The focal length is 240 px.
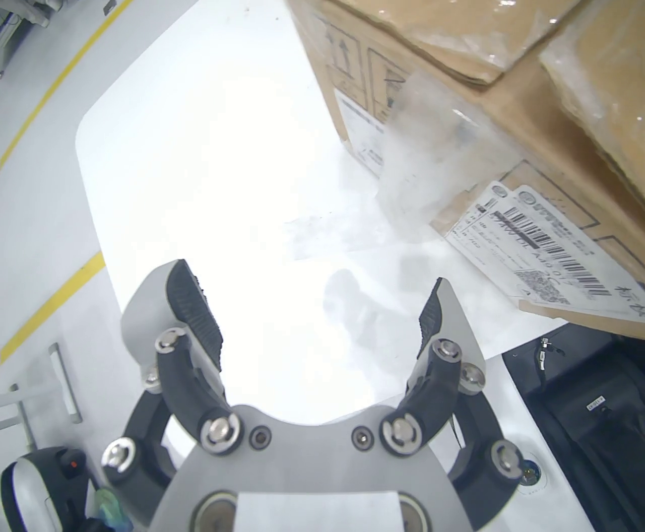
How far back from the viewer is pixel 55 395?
4.267 ft

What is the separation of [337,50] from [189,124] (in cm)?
28.3

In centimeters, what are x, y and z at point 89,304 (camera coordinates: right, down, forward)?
(-121.2, 19.5, 124.1)

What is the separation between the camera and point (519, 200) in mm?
94

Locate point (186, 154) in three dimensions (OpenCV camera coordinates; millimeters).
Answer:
(-171, -153, 316)

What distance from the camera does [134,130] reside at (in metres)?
0.347

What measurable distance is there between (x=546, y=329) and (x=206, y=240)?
365mm

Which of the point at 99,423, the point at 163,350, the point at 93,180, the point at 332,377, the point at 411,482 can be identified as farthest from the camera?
the point at 99,423

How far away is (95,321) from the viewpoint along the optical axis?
4.010 ft

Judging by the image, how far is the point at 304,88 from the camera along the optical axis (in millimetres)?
270

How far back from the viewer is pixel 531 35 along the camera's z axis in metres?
0.067

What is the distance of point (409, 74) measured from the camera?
90mm

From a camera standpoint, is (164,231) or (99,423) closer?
(164,231)

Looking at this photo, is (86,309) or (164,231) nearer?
(164,231)

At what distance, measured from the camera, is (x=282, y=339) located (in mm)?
267

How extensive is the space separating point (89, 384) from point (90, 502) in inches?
24.34

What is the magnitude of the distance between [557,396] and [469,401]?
66.8 centimetres

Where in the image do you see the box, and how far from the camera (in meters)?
(453, 101), 0.082 meters
